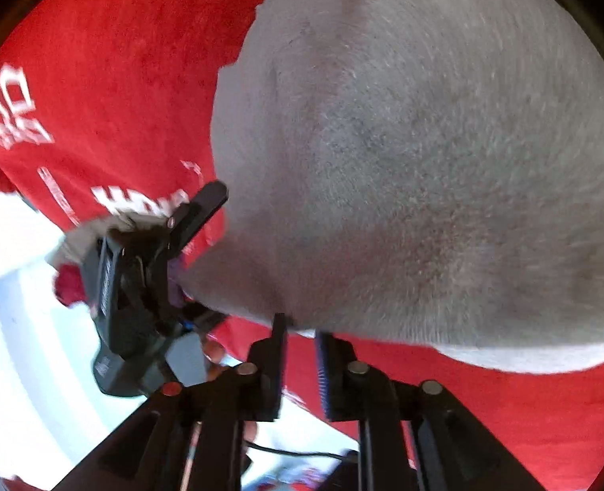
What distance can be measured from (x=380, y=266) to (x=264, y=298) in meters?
0.069

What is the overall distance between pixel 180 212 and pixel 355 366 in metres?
0.127

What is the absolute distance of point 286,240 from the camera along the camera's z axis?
144mm

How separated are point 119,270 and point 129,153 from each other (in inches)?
15.90

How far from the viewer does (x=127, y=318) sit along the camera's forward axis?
10.0cm

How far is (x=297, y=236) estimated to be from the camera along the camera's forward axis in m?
0.138

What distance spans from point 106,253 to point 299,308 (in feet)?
0.330

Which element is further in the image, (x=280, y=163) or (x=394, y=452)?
(x=280, y=163)

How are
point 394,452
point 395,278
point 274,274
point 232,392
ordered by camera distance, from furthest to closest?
point 274,274, point 395,278, point 232,392, point 394,452

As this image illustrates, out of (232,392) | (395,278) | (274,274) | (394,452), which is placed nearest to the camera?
(394,452)

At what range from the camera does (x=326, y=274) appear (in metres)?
0.122

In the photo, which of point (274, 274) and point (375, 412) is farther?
point (274, 274)

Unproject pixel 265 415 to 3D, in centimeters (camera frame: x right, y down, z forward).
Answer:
(-1.2, 5.5, 6.7)

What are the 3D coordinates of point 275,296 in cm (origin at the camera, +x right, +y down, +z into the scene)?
(-1.5, 2.9, 13.8)

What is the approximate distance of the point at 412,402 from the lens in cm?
6.2

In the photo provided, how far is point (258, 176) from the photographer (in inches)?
6.55

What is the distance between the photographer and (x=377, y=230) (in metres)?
0.107

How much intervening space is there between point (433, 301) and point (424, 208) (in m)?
0.038

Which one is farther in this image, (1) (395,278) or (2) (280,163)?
(2) (280,163)

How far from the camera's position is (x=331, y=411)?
65 millimetres

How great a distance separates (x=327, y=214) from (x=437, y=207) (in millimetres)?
55

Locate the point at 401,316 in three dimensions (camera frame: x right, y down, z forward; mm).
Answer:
(41, 28, 92)

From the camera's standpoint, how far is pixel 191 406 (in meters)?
0.065
